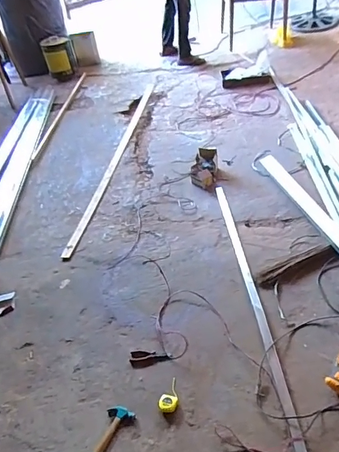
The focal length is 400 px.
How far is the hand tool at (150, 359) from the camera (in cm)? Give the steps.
Edges: (128, 359), (172, 358)
Real span parallel to the image plane ~ 18.5 cm
Span in the image = sqrt((172 - 128)**2 + (359 - 358)**2) = 44 px
Depth = focal length * real span / span in the image = 400 * 18.5 / 44 = 168.2 cm
